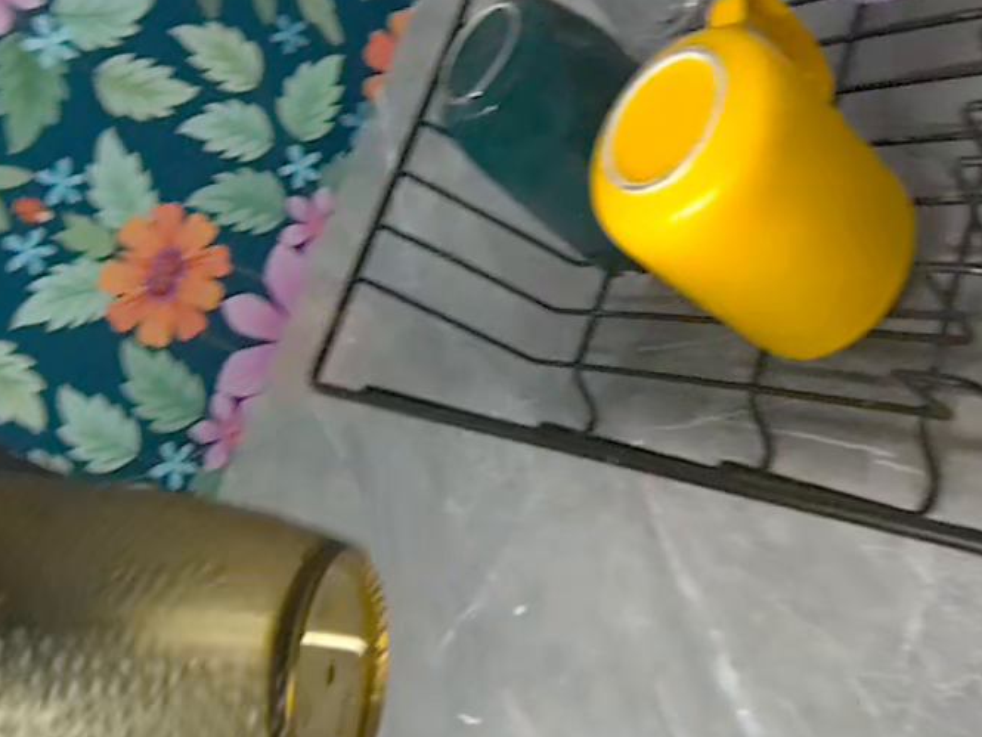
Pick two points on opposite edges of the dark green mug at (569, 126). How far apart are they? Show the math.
Actual span ≈ 7.4 cm
Edges: (506, 197), (631, 59)
Span in the image = √((631 - 506)² + (197 - 59)²) = 186 px
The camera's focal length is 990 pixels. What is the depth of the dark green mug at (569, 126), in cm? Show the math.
Distance from the camera = focal length × actual span / span in the image = 990 × 7.4 / 186 = 39.4 cm
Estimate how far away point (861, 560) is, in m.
0.362
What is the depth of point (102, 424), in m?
0.753
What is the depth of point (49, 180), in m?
0.715
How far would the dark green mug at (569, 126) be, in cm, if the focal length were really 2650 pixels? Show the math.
Distance from the camera = focal length × actual span / span in the image = 2650 × 7.4 / 186 = 105.4 cm
